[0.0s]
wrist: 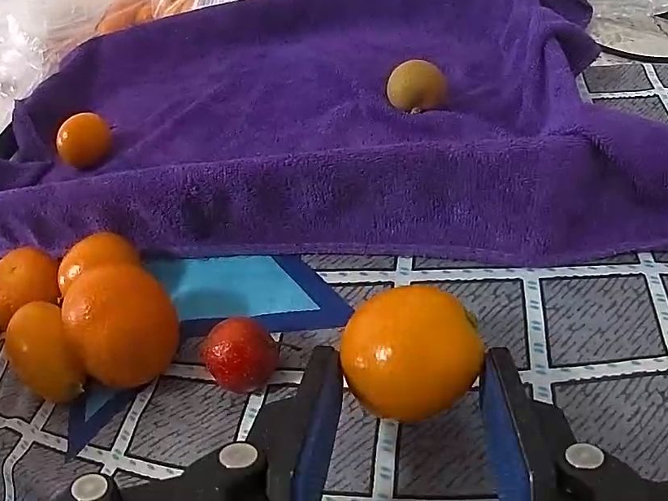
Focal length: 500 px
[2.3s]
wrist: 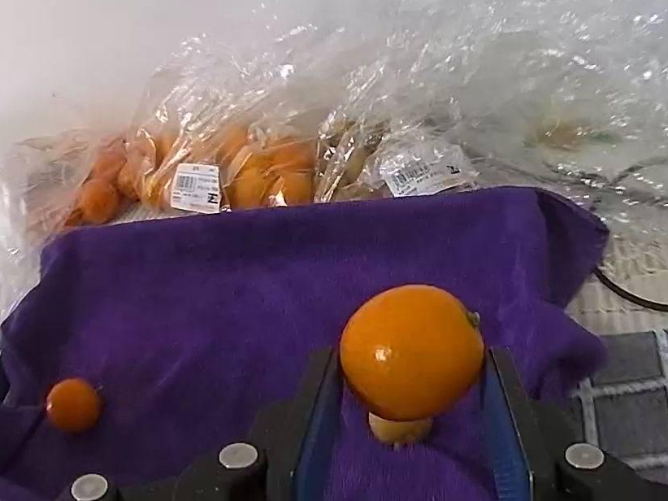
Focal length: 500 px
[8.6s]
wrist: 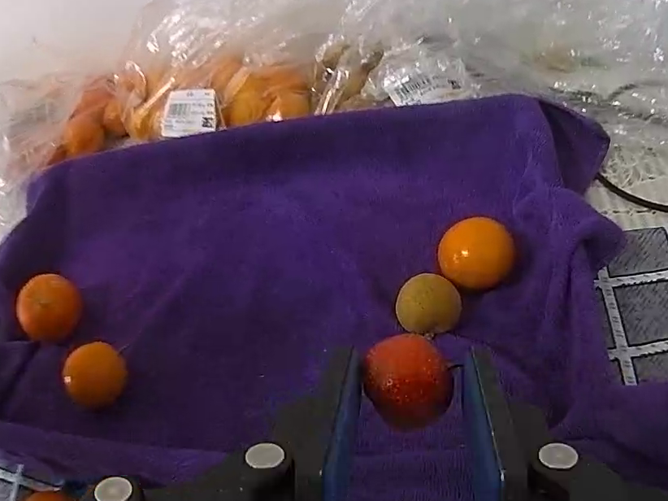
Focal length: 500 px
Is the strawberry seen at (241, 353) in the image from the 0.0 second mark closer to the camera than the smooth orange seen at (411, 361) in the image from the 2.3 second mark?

no

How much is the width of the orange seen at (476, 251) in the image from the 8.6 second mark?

1.4 inches

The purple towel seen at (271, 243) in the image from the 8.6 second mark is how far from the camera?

10.4 inches

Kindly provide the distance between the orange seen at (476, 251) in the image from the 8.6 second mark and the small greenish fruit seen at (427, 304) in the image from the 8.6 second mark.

1.2 inches

